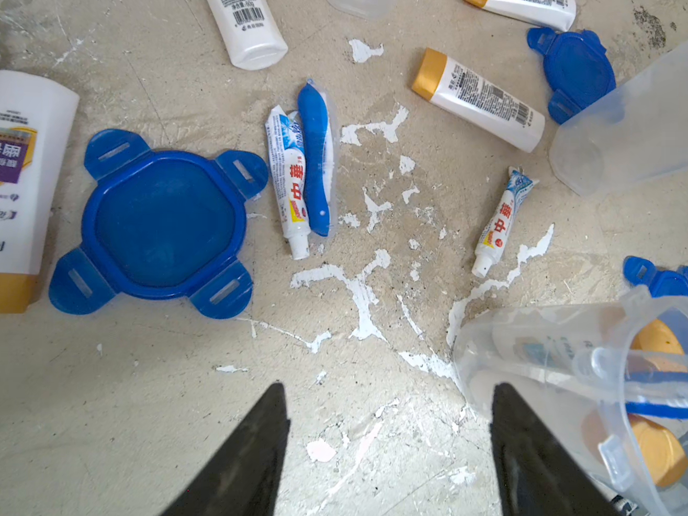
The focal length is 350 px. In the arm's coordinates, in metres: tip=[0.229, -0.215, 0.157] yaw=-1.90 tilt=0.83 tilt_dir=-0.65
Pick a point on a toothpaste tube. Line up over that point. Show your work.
Toothpaste tube: pixel (493, 241)
Spot straight below the gripper: (316, 360)
Offset right in the picture: about 0.126 m
Offset up in the picture: about 0.078 m
Picture right, in the arm's axes = (cos(yaw), sin(yaw)) = (cos(-1.90), sin(-1.90)) = (-0.323, -0.946)
Picture up, in the arm's axes = (-sin(yaw), cos(yaw)) = (0.946, -0.323)
Move = offset right * picture right + offset up * picture up = 0.126 * (-0.323, -0.946) + 0.078 * (0.946, -0.323) = (0.033, -0.144) m
New position = tip + move = (0.229, -0.215) + (0.033, -0.144) = (0.262, -0.359) m
Length of the move = sqrt(0.033^2 + (-0.144)^2) = 0.148 m
Lined up to begin with (within 0.02 m)? 0.148 >= 0.02, so no
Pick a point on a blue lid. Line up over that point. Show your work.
Blue lid: pixel (165, 215)
Spot straight below the gripper: (316, 360)
Offset right in the picture: about -0.098 m
Offset up in the picture: about 0.080 m
Picture right, in the arm's axes = (cos(yaw), sin(yaw)) = (cos(-1.90), sin(-1.90)) = (-0.323, -0.946)
Picture up, in the arm's axes = (-sin(yaw), cos(yaw)) = (0.946, -0.323)
Move = offset right * picture right + offset up * picture up = -0.098 * (-0.323, -0.946) + 0.080 * (0.946, -0.323) = (0.107, 0.067) m
New position = tip + move = (0.229, -0.215) + (0.107, 0.067) = (0.336, -0.148) m
Length of the move = sqrt(0.107^2 + 0.067^2) = 0.126 m
Lined up to begin with (within 0.02 m)? 0.126 >= 0.02, so no
